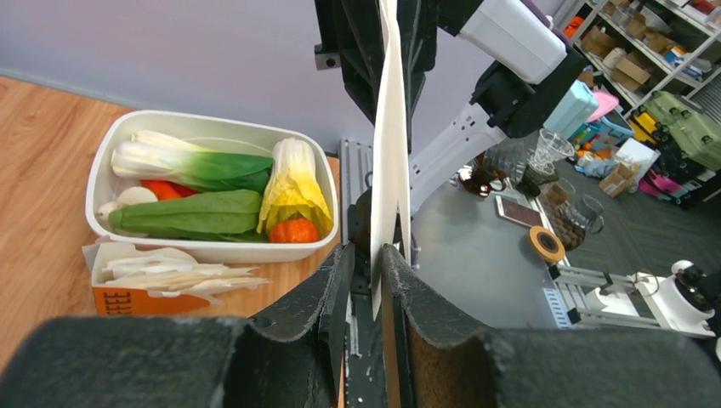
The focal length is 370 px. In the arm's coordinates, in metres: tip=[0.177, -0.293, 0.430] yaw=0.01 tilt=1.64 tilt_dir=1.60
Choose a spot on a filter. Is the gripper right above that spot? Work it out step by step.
Filter: at (389, 153)
Where the gripper would land: (363, 250)
Error right in the image ≈ 0.001 m
Error up in the image ≈ 0.029 m
Image right, in the arm's axes = (cos(yaw), sin(yaw)) = (cos(0.01), sin(0.01)) = (1.000, 0.010)
Image up, in the arm's axes = (-sin(yaw), cos(yaw)) = (-0.010, 1.000)
Move = error right × image right + error up × image up = 0.001 × (1.000, 0.010) + 0.029 × (-0.010, 1.000) = (0.001, 0.029) m
New position = tip + move = (0.177, -0.293) + (0.001, 0.029) = (0.178, -0.264) m
Distance to move = √(0.001² + 0.029²) = 0.029 m
Lined up (within 0.02 m)? 0.029 ≥ 0.02, so no
